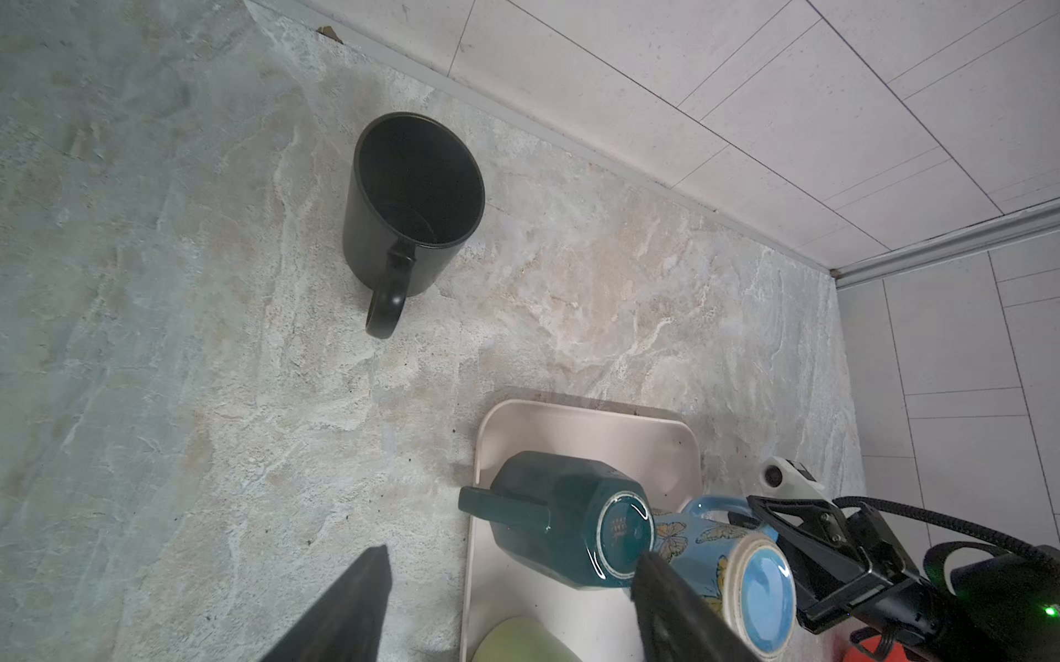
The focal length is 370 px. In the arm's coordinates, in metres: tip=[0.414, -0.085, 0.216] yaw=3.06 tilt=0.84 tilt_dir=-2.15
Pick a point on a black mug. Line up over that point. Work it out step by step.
Black mug: at (392, 251)
Where the gripper would land: (375, 493)
Error right in the picture ≈ -0.014 m (measured parallel to the ground, though from here the point appears right of the landing spot)
Error up in the picture ≈ 0.137 m
Picture right, in the arm's axes = (cos(yaw), sin(yaw)) = (cos(3.06), sin(3.06)) = (-0.997, 0.082)
Picture up, in the arm's axes = (-sin(yaw), cos(yaw)) = (-0.082, -0.997)
Move = error right × picture right + error up × picture up = -0.014 × (-0.997, 0.082) + 0.137 × (-0.082, -0.997) = (0.003, -0.138) m
New position = tip + move = (0.414, -0.085) + (0.003, -0.138) = (0.417, -0.223) m
Distance to move = √(0.003² + (-0.138)²) = 0.138 m
Lined up before the move (within 0.02 m)? 0.138 ≥ 0.02, so no
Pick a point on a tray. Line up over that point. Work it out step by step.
Tray: at (649, 447)
Where the gripper would land: (375, 493)
Error right in the picture ≈ 0.278 m
Error up in the picture ≈ 0.030 m
Picture right, in the arm's axes = (cos(yaw), sin(yaw)) = (cos(3.06), sin(3.06)) = (-0.997, 0.082)
Picture up, in the arm's axes = (-sin(yaw), cos(yaw)) = (-0.082, -0.997)
Move = error right × picture right + error up × picture up = 0.278 × (-0.997, 0.082) + 0.030 × (-0.082, -0.997) = (-0.280, -0.007) m
New position = tip + move = (0.414, -0.085) + (-0.280, -0.007) = (0.134, -0.092) m
Distance to move = √((-0.280)² + (-0.007)²) = 0.280 m
Lined up before the move (within 0.02 m)? 0.280 ≥ 0.02, so no
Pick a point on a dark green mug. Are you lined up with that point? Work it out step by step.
Dark green mug: at (568, 513)
Where the gripper would land: (375, 493)
Error right in the picture ≈ 0.098 m
Error up in the picture ≈ -0.008 m
Picture right, in the arm's axes = (cos(yaw), sin(yaw)) = (cos(3.06), sin(3.06)) = (-0.997, 0.082)
Picture up, in the arm's axes = (-sin(yaw), cos(yaw)) = (-0.082, -0.997)
Move = error right × picture right + error up × picture up = 0.098 × (-0.997, 0.082) + (-0.008) × (-0.082, -0.997) = (-0.097, 0.016) m
New position = tip + move = (0.414, -0.085) + (-0.097, 0.016) = (0.317, -0.069) m
Distance to move = √((-0.097)² + 0.016²) = 0.098 m
Lined up (within 0.02 m)? 0.098 ≥ 0.02, so no
